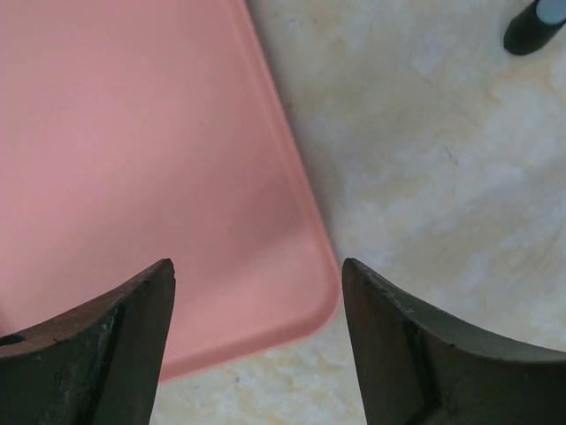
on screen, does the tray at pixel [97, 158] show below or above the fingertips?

Above

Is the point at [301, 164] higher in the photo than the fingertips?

Yes

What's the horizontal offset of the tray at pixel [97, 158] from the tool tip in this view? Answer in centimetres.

Left: 9.0cm

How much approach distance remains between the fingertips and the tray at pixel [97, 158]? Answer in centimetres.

7.9cm

